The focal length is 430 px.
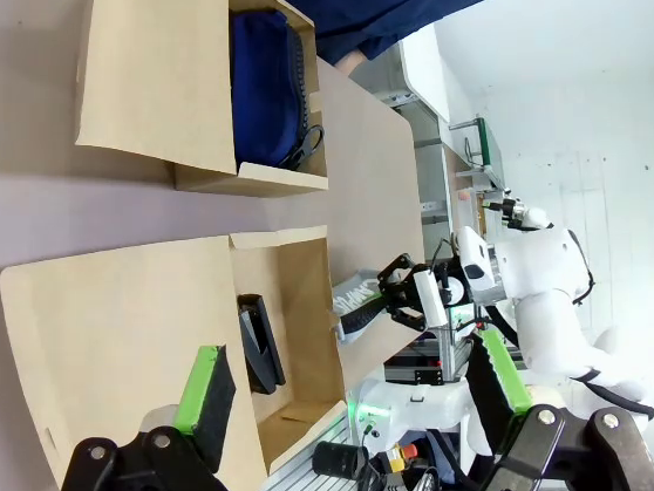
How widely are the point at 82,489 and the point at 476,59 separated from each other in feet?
11.156

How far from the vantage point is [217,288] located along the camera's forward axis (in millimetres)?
354

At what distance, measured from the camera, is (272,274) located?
22.12 inches

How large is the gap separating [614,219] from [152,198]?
134.39 inches

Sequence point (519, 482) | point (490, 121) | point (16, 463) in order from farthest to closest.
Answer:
point (490, 121) → point (16, 463) → point (519, 482)

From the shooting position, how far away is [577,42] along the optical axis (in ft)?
7.926

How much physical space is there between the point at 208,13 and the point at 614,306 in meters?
3.474

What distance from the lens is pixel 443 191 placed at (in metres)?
2.093

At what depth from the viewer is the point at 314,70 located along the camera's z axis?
547 millimetres

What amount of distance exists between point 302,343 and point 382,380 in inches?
25.21

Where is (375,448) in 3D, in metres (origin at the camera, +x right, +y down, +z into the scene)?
(0.126, 0.528, 1.019)

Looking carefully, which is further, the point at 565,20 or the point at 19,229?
the point at 565,20

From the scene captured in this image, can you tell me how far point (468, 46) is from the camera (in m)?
2.724

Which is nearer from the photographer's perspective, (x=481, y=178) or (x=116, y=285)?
(x=116, y=285)

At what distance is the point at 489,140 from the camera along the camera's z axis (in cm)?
206.2

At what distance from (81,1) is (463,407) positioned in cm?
104.0

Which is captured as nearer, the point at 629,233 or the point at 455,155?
the point at 455,155

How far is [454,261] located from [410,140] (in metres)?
0.662

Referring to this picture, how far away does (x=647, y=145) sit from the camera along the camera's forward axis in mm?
2622

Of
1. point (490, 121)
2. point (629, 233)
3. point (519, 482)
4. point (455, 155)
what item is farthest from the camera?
point (490, 121)

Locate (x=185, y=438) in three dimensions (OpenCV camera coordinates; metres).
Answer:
(-0.034, 0.047, 0.092)

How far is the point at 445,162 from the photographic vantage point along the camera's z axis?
1.928 meters

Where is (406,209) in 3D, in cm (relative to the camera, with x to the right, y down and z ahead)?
(19.9, -9.1, 105.6)
